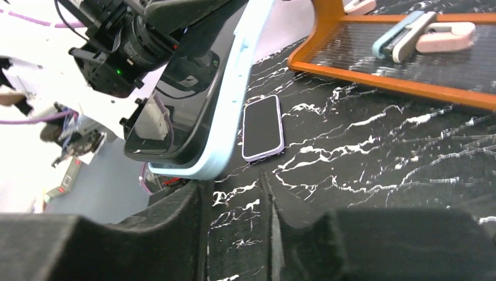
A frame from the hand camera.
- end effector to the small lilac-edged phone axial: 9.6 inches
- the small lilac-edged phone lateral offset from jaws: right by 1.4 inches
